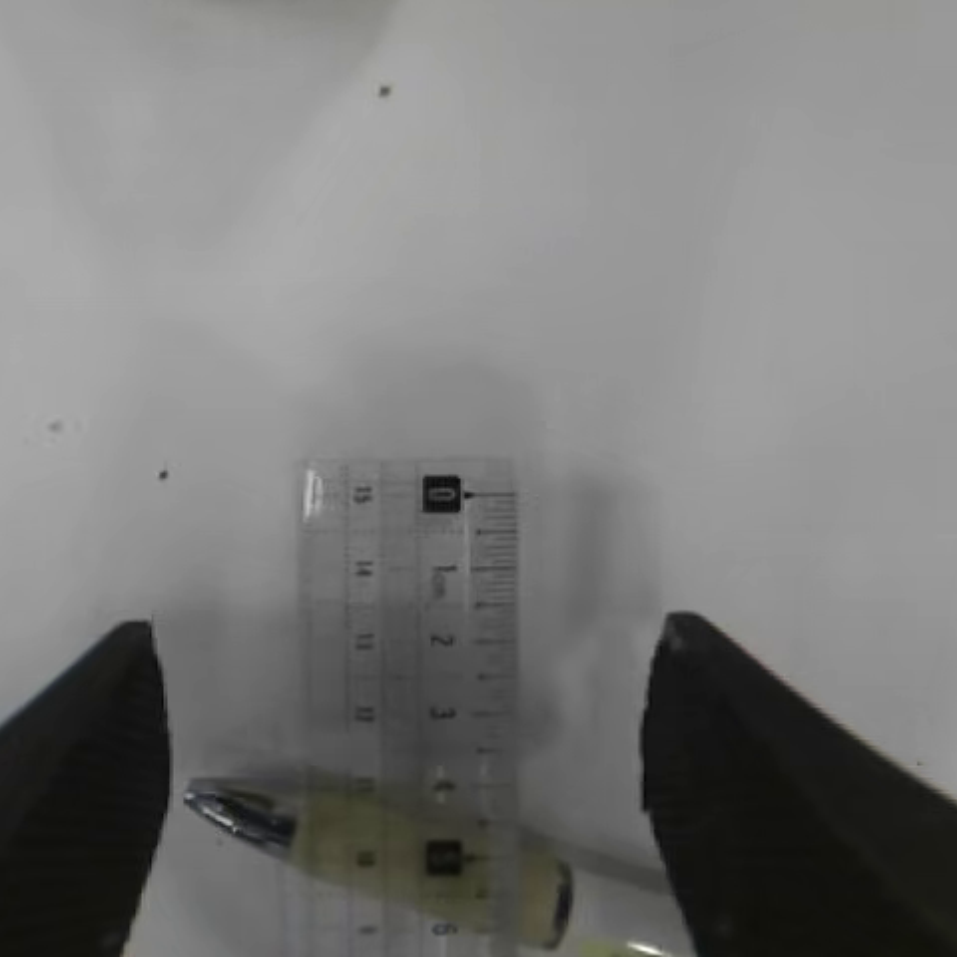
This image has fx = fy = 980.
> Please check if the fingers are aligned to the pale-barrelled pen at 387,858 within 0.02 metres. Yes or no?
No
